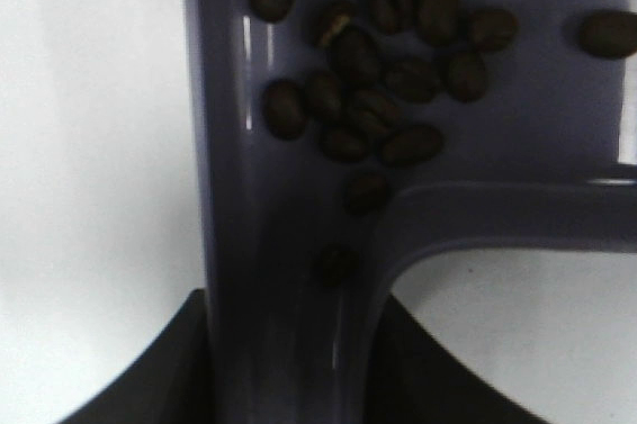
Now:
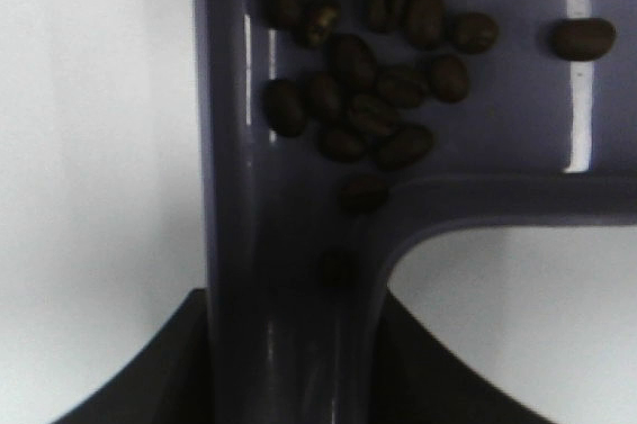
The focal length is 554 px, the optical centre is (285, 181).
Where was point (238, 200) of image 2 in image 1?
moved
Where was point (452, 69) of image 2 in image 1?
moved
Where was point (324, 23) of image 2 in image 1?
moved
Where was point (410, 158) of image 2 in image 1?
moved
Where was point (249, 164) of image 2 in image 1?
moved
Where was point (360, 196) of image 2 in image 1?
moved
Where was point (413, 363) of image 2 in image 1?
on the gripper
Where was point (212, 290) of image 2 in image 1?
on the gripper
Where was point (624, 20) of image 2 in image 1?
out of view
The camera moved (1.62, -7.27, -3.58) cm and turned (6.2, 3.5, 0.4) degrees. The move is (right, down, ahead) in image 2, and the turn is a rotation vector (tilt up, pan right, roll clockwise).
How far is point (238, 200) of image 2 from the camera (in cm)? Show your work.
Same point in image 1: it moved, so can't triangulate
Depth ~ 12.1 cm
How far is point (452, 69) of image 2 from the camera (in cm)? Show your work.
Same point in image 1: it moved, so can't triangulate
Depth ~ 11.4 cm
